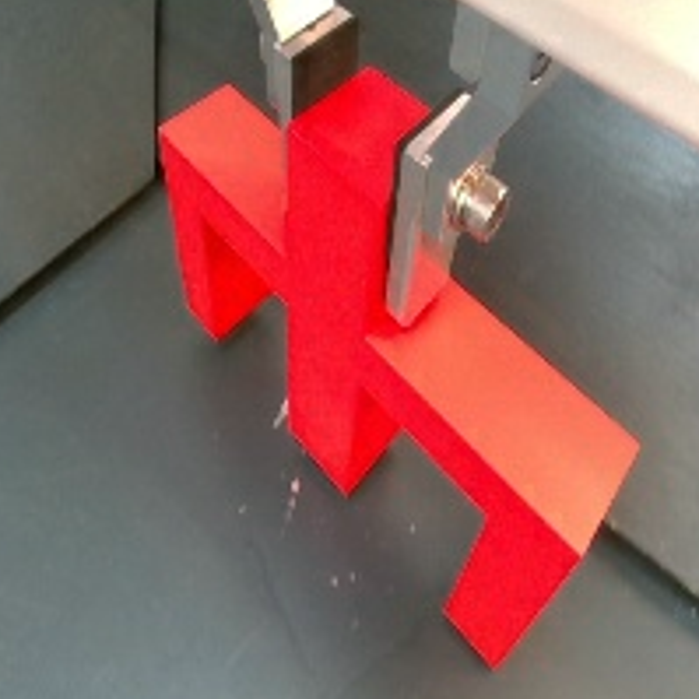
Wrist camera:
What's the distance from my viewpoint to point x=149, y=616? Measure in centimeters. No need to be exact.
18 cm.

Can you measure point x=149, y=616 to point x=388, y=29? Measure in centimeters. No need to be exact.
19 cm.

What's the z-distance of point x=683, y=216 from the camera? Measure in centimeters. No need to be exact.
19 cm.

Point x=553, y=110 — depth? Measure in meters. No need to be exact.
0.20 m.

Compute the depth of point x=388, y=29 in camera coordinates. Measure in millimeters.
230 mm.

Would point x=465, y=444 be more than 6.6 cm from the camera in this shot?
Yes.

